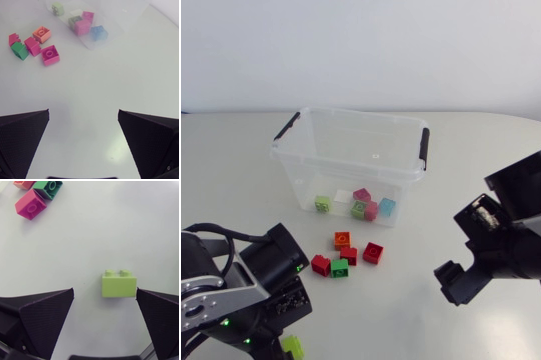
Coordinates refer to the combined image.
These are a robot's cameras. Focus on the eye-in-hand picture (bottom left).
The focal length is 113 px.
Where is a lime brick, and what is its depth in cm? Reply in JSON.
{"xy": [119, 284], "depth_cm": 9.7}
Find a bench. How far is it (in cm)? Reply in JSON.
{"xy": [99, 230], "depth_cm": 12.9}
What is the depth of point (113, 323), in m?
0.132
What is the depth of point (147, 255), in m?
0.130
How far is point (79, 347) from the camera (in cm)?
13.3
